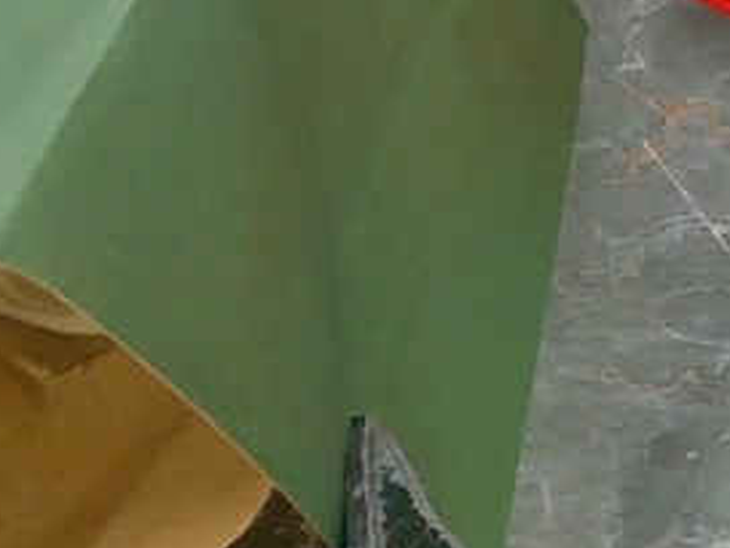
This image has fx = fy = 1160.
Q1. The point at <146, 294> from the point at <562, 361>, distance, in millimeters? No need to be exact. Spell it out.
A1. Two hundred seventy-one millimetres.

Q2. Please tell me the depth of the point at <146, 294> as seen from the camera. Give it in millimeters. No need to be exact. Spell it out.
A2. One hundred fourteen millimetres.

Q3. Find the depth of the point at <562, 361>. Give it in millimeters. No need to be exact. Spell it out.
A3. Three hundred seventy millimetres.

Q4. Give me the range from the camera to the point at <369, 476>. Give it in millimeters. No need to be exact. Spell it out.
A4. One hundred twenty-two millimetres.

